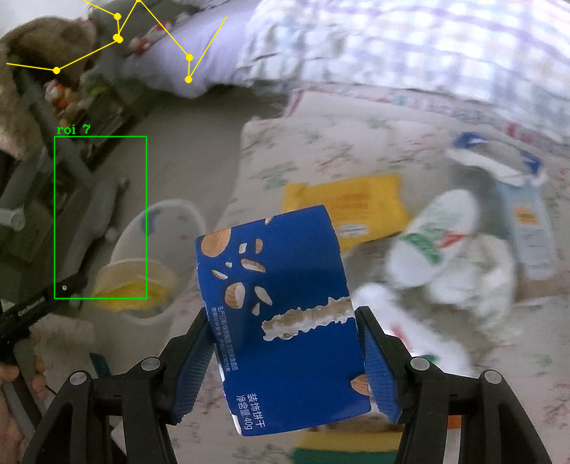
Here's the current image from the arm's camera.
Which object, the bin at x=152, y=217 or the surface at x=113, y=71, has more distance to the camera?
The surface at x=113, y=71.
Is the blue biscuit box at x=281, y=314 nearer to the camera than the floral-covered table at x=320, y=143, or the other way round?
The blue biscuit box.
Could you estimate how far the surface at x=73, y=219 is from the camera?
87.5 cm.
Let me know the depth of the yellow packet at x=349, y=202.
21.9 cm.
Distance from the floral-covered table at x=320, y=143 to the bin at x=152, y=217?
27.7 cm.
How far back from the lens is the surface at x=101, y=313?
73.0 cm.
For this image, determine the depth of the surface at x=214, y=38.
57.9 cm.
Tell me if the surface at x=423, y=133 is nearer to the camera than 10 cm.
Nope.
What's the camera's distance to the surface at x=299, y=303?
8.8 cm.
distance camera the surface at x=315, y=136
31.8 cm.
